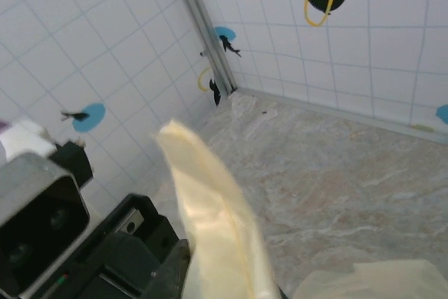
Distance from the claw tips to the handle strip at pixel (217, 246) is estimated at 0.021 meters.
